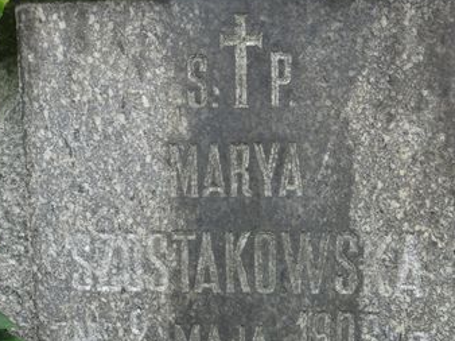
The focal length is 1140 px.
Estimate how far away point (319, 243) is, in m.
1.124
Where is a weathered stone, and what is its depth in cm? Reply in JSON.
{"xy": [257, 224], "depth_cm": 112.9}
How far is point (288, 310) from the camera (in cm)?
114.8
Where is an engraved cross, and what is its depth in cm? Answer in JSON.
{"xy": [241, 55], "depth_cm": 109.8}
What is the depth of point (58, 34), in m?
1.120
